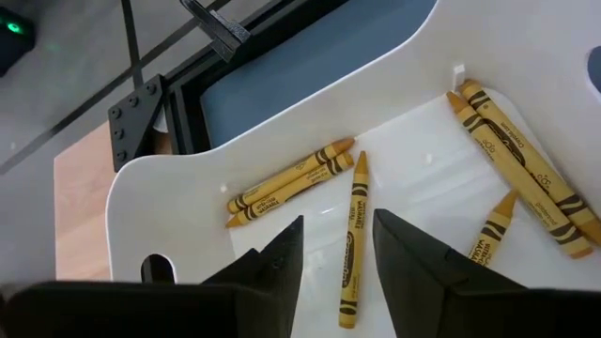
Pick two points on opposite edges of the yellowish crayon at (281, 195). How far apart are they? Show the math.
Physical size ≈ 9.0 cm
Edge pixels: (226, 227), (351, 157)
Size in pixels = √((351 - 226)² + (227 - 157)²) = 143 px
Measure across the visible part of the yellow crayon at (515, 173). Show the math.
Physical size ≈ 9.1 cm
Edge pixels: (448, 93), (583, 255)
Size in pixels = √((583 - 448)² + (255 - 93)²) = 211 px
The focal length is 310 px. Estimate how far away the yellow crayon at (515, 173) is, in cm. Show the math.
Depth = focal length × physical size / size in pixels = 310 × 9.1 / 211 = 13.4 cm
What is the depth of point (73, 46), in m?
2.018
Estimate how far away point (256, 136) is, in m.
0.150
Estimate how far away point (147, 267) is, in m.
0.144
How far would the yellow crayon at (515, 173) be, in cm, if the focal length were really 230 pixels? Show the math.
Depth = focal length × physical size / size in pixels = 230 × 9.1 / 211 = 9.9 cm
